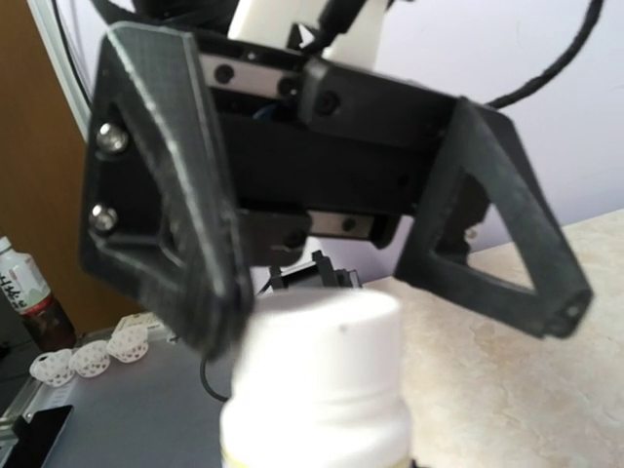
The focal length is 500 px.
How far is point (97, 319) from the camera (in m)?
1.033
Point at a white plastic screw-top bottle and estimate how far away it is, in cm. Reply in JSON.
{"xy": [317, 402], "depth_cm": 6.7}
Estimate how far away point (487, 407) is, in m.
0.459
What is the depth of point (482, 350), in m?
0.534
